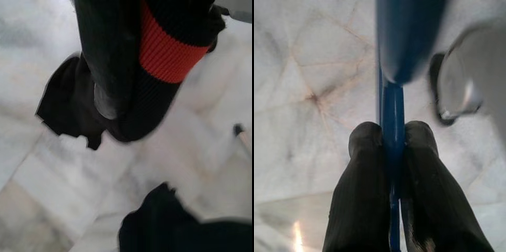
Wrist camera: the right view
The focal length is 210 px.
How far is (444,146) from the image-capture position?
625 mm

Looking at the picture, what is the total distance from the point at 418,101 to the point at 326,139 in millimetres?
291

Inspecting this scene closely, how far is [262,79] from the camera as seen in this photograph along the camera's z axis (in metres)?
0.618

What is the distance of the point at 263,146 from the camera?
66.6 centimetres

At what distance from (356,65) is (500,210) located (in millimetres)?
623

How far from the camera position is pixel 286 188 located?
704mm

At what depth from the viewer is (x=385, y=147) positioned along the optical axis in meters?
0.082

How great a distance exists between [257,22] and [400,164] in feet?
2.221

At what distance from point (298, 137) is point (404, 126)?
0.624m

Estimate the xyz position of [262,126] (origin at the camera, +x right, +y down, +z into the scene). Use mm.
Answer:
(-377, 3, 660)

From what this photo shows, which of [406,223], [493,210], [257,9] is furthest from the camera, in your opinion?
[493,210]

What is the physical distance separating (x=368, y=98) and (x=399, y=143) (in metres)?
0.514

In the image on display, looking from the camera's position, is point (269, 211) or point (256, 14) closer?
point (256, 14)

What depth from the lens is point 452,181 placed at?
6.9 cm

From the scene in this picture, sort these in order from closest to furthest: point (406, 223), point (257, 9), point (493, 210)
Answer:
point (406, 223) < point (257, 9) < point (493, 210)

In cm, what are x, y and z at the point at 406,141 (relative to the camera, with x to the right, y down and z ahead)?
(1.0, 0.6, 8.3)

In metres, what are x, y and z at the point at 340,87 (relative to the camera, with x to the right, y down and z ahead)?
(-0.111, -0.108, 0.588)

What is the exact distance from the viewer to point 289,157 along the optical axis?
67.1cm

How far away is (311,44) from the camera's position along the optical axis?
0.568m

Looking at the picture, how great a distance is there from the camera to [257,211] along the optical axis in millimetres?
778

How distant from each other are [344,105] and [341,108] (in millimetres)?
15
